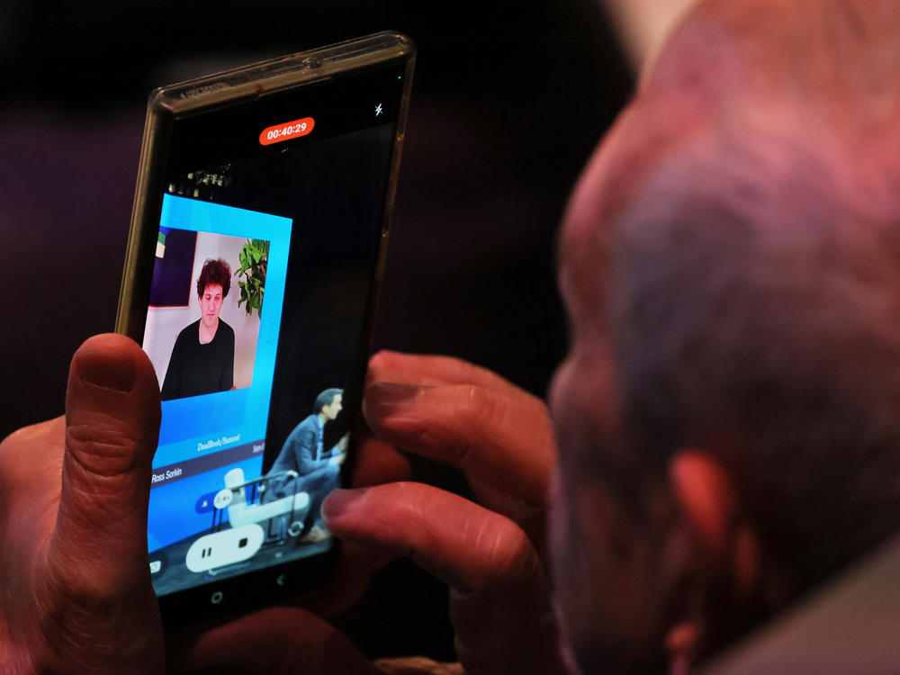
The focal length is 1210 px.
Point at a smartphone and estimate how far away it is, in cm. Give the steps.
Position in the image: (260, 307)
Endpoints: (215, 613), (296, 55)
Size in pixels = √((296 − 215)² + (613 − 55)²) = 564 px
Actual size ≈ 15.5 cm
Distance = focal length × actual size ÷ size in pixels = 1210 × 15.5 ÷ 564 = 33.3 cm
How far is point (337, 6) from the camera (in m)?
0.40
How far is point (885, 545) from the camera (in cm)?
21.8
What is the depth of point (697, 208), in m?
0.23
